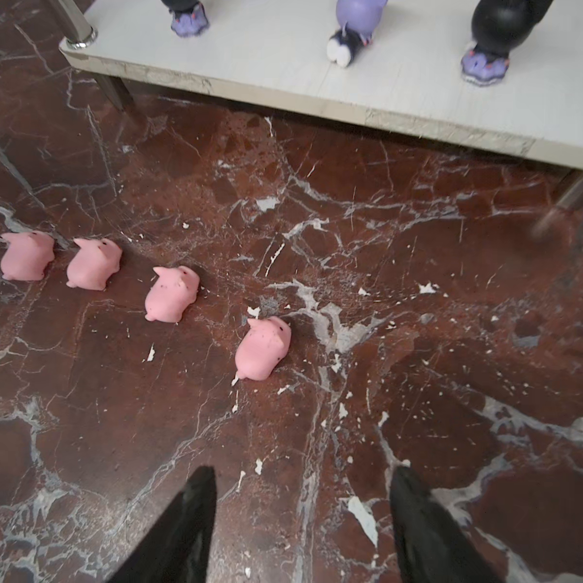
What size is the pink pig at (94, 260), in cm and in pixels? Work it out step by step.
True size ≈ 3.9 cm
Endpoints: (89, 289), (98, 240)
Size in pixels = sqrt((98 - 89)^2 + (289 - 240)^2) = 50 px
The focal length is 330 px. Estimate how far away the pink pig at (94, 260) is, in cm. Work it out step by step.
Depth = focal length * true size / size in pixels = 330 * 3.9 / 50 = 25.7 cm
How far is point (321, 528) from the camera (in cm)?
20.9
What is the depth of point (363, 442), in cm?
22.5
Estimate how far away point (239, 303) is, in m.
0.271
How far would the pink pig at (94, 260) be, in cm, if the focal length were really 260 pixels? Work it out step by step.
Depth = focal length * true size / size in pixels = 260 * 3.9 / 50 = 20.3 cm
